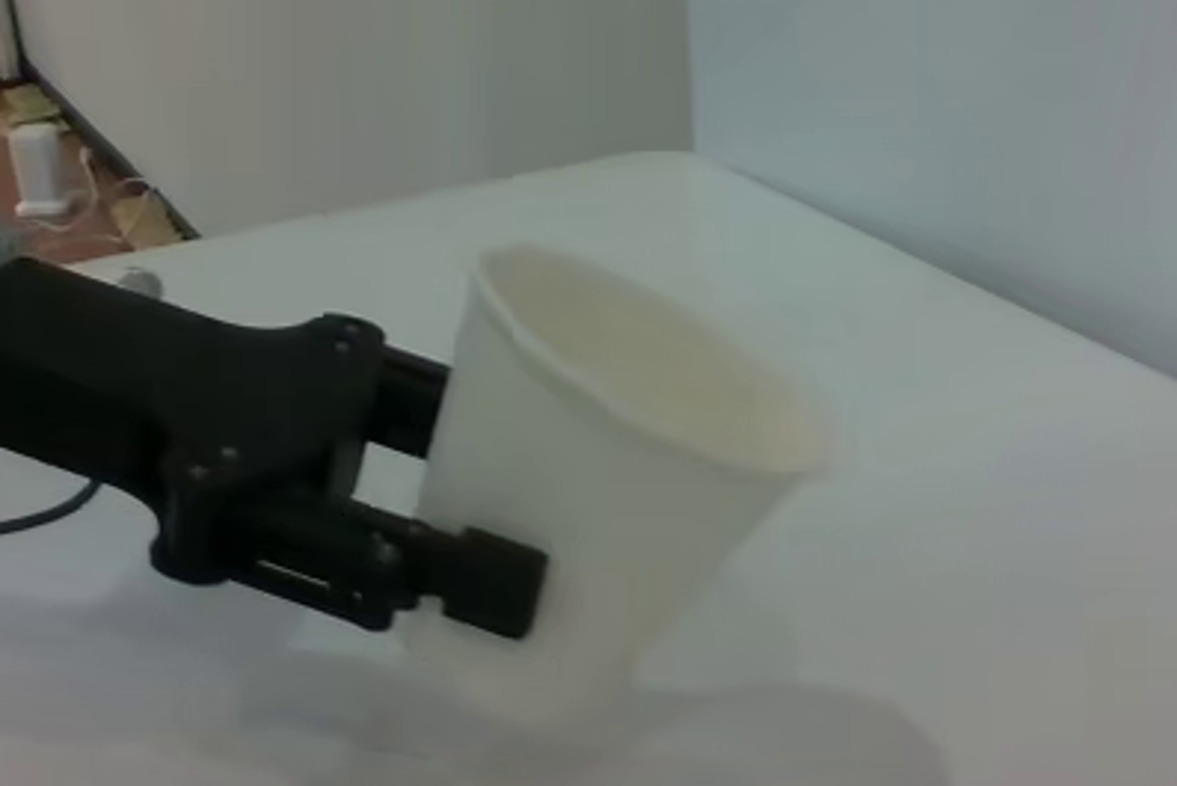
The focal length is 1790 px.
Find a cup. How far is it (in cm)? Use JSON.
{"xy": [621, 496], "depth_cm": 33.6}
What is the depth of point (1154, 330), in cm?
60.6
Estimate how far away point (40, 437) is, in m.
0.366
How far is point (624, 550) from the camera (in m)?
0.342
